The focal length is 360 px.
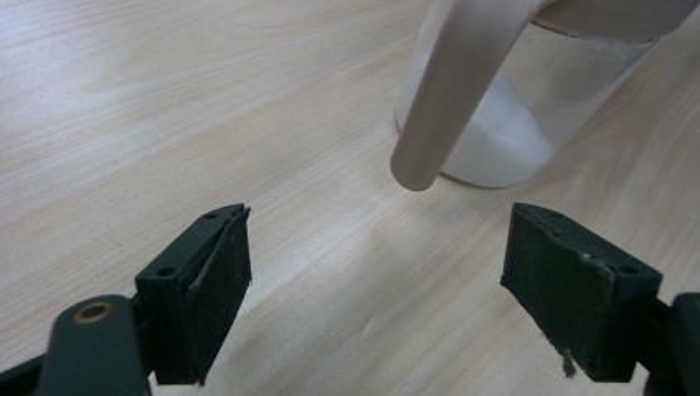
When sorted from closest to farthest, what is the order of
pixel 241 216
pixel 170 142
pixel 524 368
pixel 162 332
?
1. pixel 162 332
2. pixel 241 216
3. pixel 524 368
4. pixel 170 142

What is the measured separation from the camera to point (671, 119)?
0.22 meters

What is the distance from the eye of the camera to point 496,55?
8.8 centimetres

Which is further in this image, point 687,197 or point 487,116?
point 687,197

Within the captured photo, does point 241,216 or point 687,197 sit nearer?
point 241,216

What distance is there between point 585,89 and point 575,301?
8.4cm

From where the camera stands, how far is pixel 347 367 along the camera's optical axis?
114 millimetres

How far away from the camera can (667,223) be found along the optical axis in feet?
0.55

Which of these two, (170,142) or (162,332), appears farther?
(170,142)

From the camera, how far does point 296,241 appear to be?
0.14 metres

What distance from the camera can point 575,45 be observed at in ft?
0.34

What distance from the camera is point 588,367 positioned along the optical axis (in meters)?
0.07

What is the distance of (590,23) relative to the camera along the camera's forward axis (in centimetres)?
9.7

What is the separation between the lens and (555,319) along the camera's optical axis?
0.08 metres

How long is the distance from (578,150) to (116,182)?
0.22m

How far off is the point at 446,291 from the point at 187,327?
9.6cm

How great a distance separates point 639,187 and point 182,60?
0.24 meters

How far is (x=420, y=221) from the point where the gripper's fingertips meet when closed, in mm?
41

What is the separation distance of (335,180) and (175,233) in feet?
0.22

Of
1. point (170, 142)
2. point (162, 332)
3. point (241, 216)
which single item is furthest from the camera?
point (170, 142)

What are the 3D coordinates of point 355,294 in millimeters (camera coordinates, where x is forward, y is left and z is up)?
(127, -3, -35)

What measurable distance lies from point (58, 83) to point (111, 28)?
47 mm

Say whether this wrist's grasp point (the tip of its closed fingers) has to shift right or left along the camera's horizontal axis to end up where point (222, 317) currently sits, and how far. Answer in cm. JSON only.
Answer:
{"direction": "left", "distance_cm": 3.8}

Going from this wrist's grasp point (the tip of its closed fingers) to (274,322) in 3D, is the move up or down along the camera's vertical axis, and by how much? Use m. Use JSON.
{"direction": "down", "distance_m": 0.035}

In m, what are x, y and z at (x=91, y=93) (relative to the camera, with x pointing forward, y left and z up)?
(0.162, 0.118, 0.048)

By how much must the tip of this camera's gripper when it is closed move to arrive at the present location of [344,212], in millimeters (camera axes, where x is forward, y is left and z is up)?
(34, 12, 1)

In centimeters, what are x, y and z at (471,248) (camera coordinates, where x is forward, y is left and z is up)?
(14.5, -5.0, -2.1)
